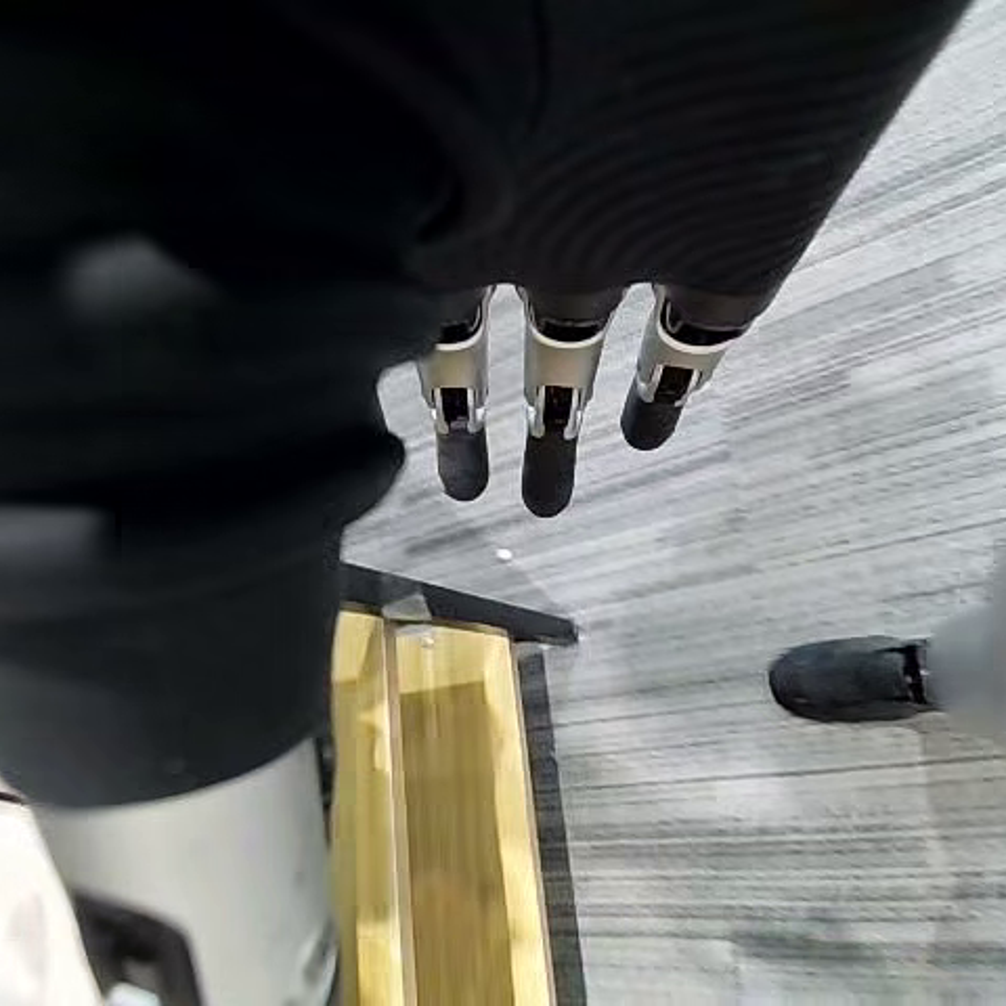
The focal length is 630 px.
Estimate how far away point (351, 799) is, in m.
0.390
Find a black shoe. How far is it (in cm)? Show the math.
Pixel: (856, 680)
Endpoints: (849, 638), (853, 719)
Apparent size = √((853 - 849)² + (719 - 638)²) = 81 px
Physical size ≈ 6.3 cm
Distance = focal length × physical size / apparent size = 630 × 6.3 / 81 = 49.0 cm
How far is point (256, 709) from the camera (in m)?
0.059
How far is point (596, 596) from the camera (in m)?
0.633
